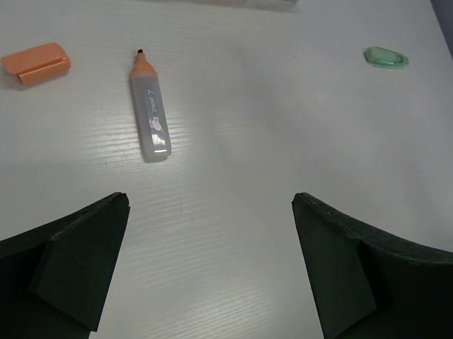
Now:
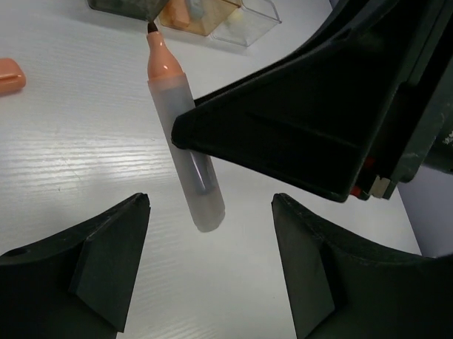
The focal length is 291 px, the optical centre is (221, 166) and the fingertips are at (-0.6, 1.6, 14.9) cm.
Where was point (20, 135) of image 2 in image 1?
[68, 114]
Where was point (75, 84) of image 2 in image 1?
[115, 62]
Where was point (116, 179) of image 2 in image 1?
[158, 152]
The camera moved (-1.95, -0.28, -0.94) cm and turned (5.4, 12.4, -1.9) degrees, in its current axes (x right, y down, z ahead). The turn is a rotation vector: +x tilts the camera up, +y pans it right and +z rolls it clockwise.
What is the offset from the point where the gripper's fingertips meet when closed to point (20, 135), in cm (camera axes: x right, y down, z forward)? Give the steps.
Match in image 1: (68, 114)
Lens distortion: small
With the camera's turn undone = (68, 114) rotated by (-5.4, -12.4, 1.9) degrees = (-19, 129)
Disparity in x = -19 − 20 = -39 px
Pixels from centre = -19 − 221 = -240 px
Depth = (focal length × move right − pixels from centre × move ahead) / disparity = (291 × (-1.95) − (-240) × (-0.94)) / (-39) = (-567.45 − 225.6) / (-39) = -793.05 / (-39) = 20.3 cm
Right of the camera ≈ -14.2 cm
Down from the camera ≈ -2.2 cm
Offset = (right, down, depth) − fingertips = (-14.2, -2.2, 20.3) − (-0.6, 1.6, 14.9) = (-13.6, -3.8, 5.4) cm
Between the fingers? no
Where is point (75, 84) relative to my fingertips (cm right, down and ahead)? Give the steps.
Match in image 1: (115, 62)
Lens distortion: small
With the camera's turn undone = (115, 62) rotated by (-5.4, -12.4, 1.9) degrees = (45, 78)
Disparity in x = 45 − 75 = -30 px
Pixels from centre = 45 − 221 = -176 px
Depth = (focal length × move right − pixels from centre × move ahead) / disparity = (291 × (-1.95) − (-176) × (-0.94)) / (-30) = (-567.45 − 165.44) / (-30) = -732.89 / (-30) = 24.4 cm
Right of the camera ≈ -12.4 cm
Down from the camera ≈ -7.0 cm
Offset = (right, down, depth) − fingertips = (-12.4, -7.0, 24.4) − (-0.6, 1.6, 14.9) = (-11.8, -8.6, 9.5) cm
Between the fingers? no
